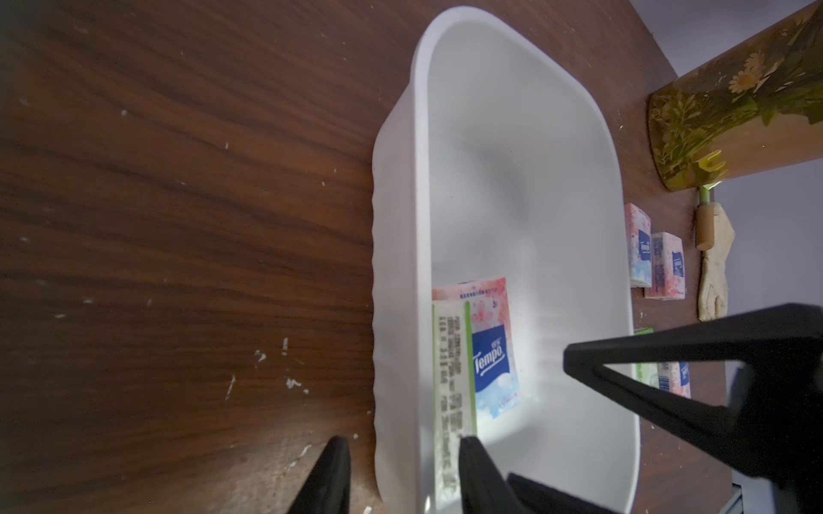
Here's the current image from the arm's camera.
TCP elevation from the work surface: 6.1 centimeters
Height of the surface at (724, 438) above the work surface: 11.2 centimeters
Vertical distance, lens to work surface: 14.5 centimeters
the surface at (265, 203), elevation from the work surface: 0.0 centimeters
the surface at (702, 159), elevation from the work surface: 4.6 centimeters
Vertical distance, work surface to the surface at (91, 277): 0.0 centimeters
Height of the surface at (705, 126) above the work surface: 5.4 centimeters
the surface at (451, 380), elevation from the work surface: 5.0 centimeters
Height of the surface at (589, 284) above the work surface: 4.3 centimeters
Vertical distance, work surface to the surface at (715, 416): 10.8 centimeters
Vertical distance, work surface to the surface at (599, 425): 4.7 centimeters
